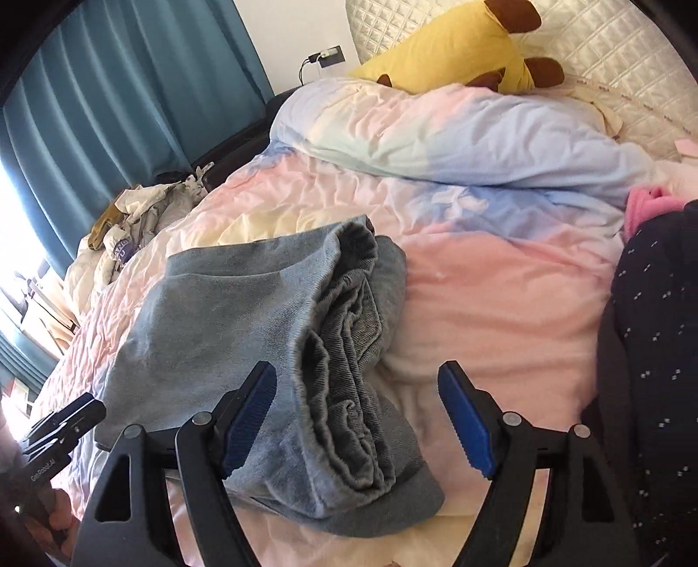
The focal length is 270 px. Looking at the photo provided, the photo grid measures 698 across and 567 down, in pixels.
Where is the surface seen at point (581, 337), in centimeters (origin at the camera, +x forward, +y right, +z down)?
(15.4, 18.1, 3.5)

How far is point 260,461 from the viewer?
0.378 feet

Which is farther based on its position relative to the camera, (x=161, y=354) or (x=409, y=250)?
(x=409, y=250)

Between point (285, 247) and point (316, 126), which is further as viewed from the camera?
point (316, 126)

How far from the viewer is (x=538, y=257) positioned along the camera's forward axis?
20.9 centimetres

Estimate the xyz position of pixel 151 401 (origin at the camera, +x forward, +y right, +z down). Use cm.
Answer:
(17.9, -18.9, 10.1)

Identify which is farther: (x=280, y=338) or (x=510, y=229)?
(x=510, y=229)

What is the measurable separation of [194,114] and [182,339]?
1594 millimetres

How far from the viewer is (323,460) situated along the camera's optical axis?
94 mm

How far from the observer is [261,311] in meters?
0.202

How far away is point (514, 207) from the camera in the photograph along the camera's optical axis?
0.243m

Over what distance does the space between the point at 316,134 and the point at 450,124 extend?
0.295 metres

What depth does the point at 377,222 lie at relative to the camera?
1.048 ft

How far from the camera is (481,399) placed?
3.04 inches

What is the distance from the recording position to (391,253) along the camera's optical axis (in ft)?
0.699

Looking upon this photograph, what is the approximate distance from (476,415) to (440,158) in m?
0.306

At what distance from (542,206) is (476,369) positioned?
0.648ft
